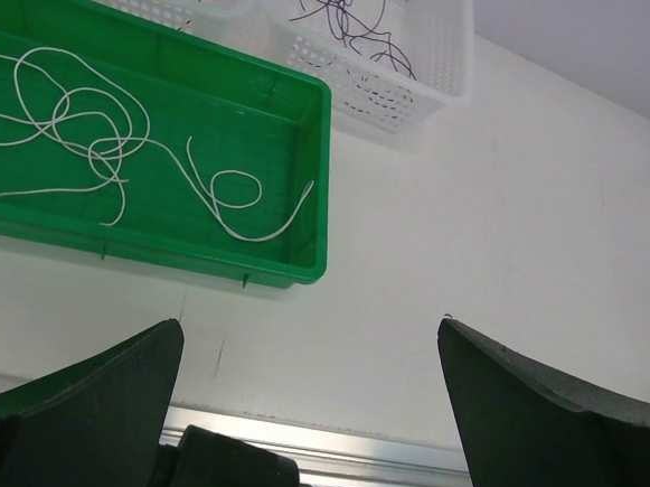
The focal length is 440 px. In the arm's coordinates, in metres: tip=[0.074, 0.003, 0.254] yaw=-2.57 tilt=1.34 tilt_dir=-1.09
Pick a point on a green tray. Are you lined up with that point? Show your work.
Green tray: at (255, 114)
Where the gripper would land, going straight down: (211, 416)
Offset right in the image ≈ 0.017 m
Offset up in the image ≈ 0.334 m
Image right, in the arm's axes = (cos(yaw), sin(yaw)) = (cos(-2.57), sin(-2.57)) = (-0.841, -0.541)
Image up, in the arm's axes = (-sin(yaw), cos(yaw)) = (0.541, -0.841)
Move = offset right × image right + offset up × image up = 0.017 × (-0.841, -0.541) + 0.334 × (0.541, -0.841) = (0.166, -0.290) m
New position = tip + move = (0.074, 0.003) + (0.166, -0.290) = (0.240, -0.287) m
Length of the move = √(0.166² + (-0.290)²) = 0.334 m
Lined up (within 0.02 m)? 0.334 ≥ 0.02, so no
